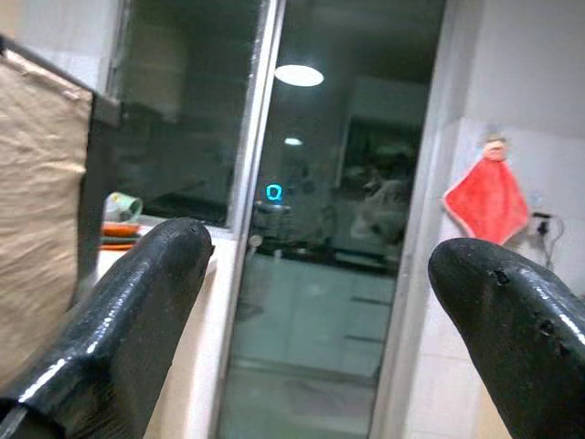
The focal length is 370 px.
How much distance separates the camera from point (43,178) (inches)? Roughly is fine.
17 in

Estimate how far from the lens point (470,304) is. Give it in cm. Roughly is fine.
8 cm

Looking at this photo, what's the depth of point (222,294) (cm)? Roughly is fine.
114 cm

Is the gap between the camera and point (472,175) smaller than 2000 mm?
yes

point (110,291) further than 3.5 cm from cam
yes

